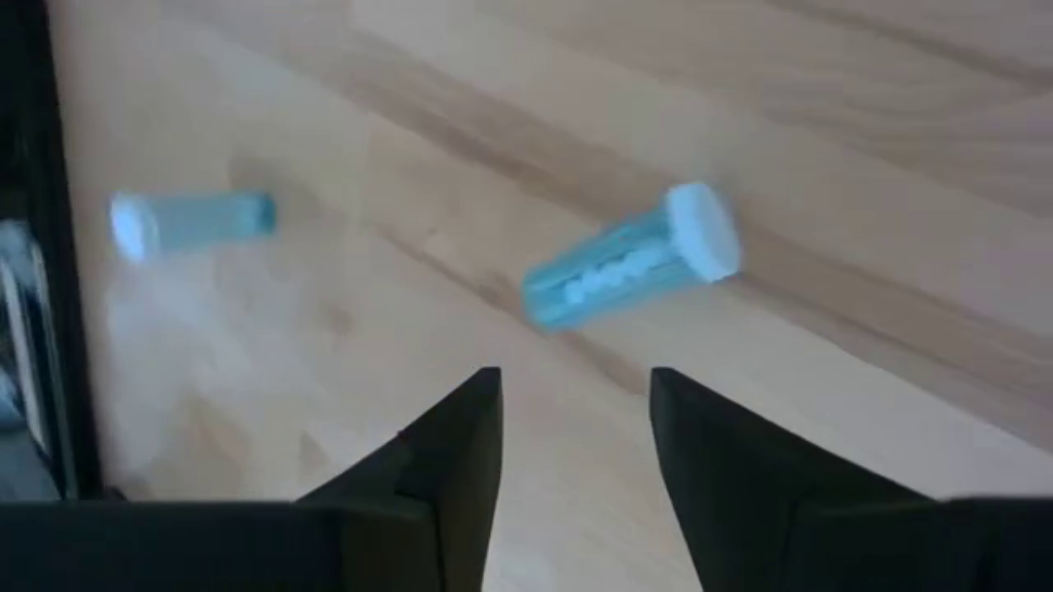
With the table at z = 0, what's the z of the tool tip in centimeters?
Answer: Roughly 7.1 cm
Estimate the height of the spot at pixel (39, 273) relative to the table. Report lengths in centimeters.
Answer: Roughly 2.7 cm
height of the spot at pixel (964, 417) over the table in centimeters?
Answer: Roughly 0.0 cm
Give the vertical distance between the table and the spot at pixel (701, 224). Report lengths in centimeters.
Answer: Roughly 1.9 cm
